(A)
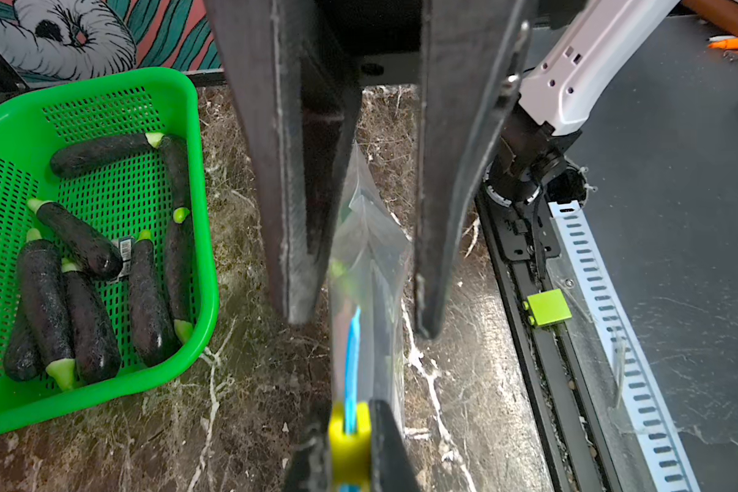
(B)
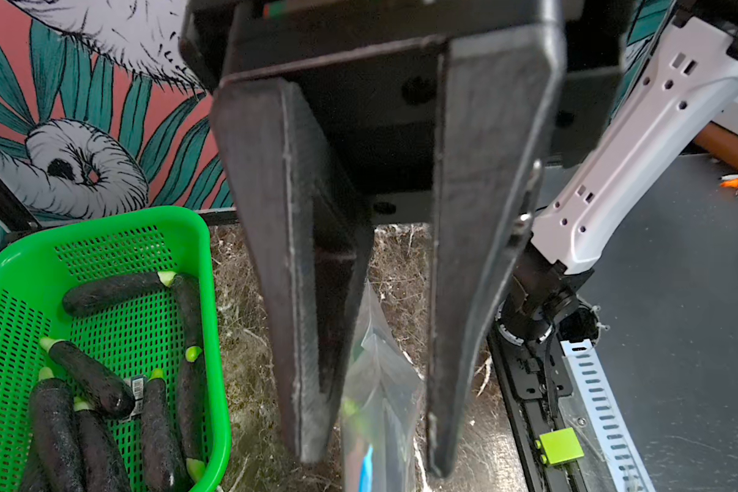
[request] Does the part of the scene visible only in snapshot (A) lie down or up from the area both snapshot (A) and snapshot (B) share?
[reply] Down.
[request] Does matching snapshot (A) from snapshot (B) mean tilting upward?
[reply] No.
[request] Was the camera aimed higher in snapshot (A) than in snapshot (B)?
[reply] No.
